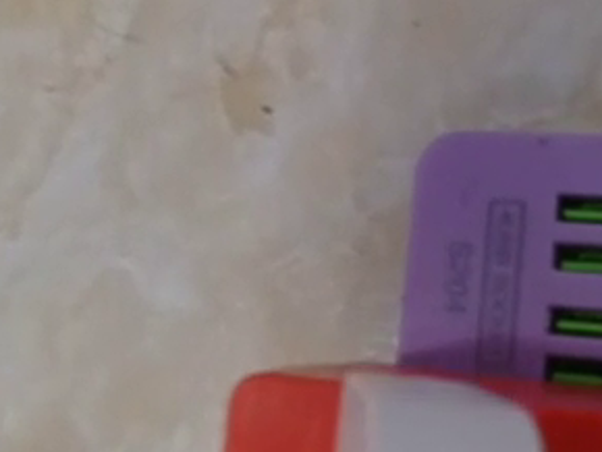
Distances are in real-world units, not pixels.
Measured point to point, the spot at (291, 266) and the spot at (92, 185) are 6.3 centimeters apart.
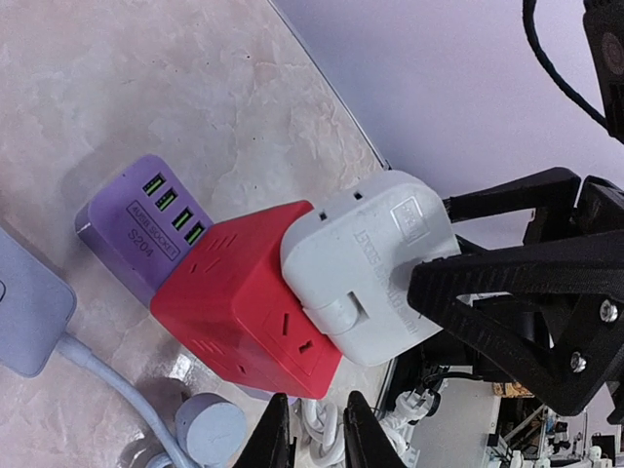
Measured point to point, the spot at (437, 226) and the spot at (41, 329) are 15.2 centimeters apart.
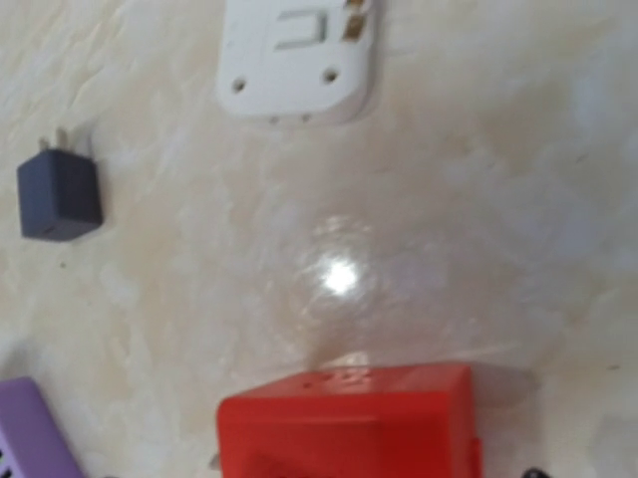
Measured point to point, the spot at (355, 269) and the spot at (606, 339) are 8.6 centimeters apart.
